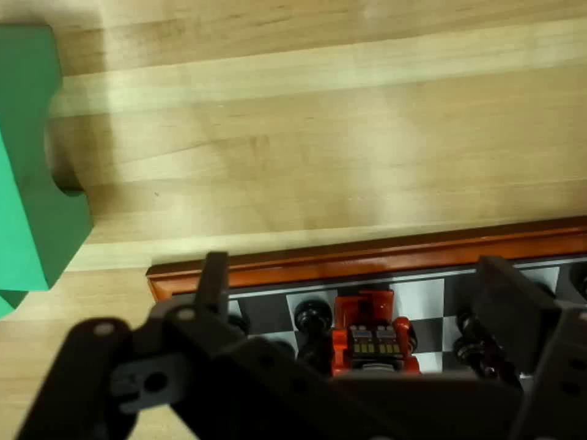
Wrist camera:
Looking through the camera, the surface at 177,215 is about 33.8 cm away.
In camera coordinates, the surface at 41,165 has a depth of 26.5 cm.
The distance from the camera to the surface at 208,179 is 32.1 cm.
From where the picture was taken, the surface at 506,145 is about 30.5 cm away.
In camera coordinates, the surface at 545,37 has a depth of 26.9 cm.
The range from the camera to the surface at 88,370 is 9.0 cm.
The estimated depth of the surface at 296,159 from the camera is 31.2 cm.
